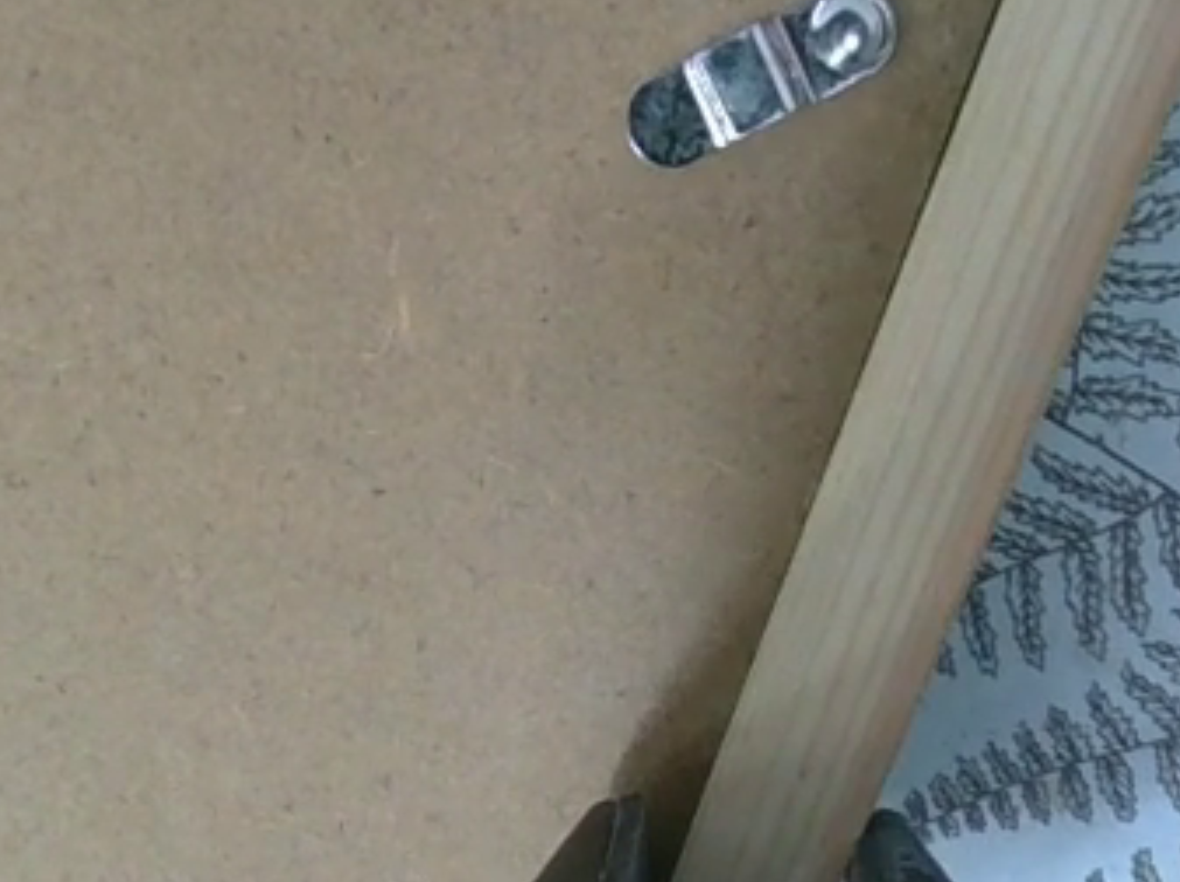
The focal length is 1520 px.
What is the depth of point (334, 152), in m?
0.131
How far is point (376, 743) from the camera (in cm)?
15.1
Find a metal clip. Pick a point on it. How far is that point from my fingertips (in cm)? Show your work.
Where the fingertips would meet: pixel (748, 841), depth: about 14.9 cm
Metal clip: pixel (800, 57), depth: about 12.3 cm
Forward = object depth - fingertip depth = 12.3 - 14.9 = -2.6 cm
Right of the fingertips: about 0.4 cm
Down from the fingertips: about -6.7 cm
Total distance = sqrt(forward^2 + right^2 + down^2) = sqrt((-2.6)^2 + 0.4^2 + (-6.7)^2) = 7.2 cm
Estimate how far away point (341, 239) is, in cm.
13.4
